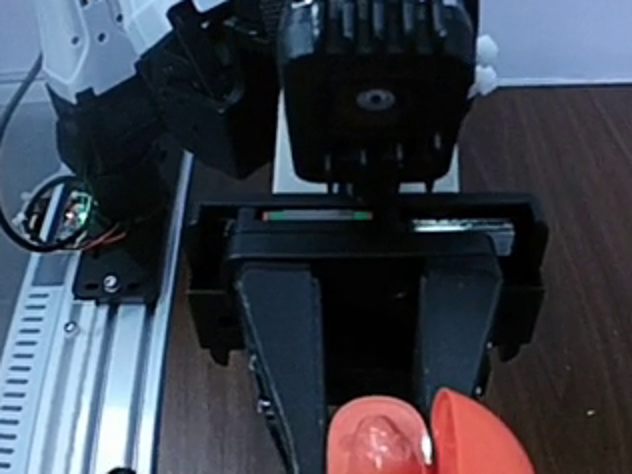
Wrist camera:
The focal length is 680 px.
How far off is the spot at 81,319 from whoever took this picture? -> 0.500m
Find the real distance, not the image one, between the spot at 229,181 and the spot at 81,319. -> 0.180m
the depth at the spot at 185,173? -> 0.600m
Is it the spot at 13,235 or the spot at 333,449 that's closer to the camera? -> the spot at 333,449
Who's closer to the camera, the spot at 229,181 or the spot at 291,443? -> the spot at 291,443
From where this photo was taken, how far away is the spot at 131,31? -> 0.295m
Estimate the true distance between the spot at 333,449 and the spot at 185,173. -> 0.490m
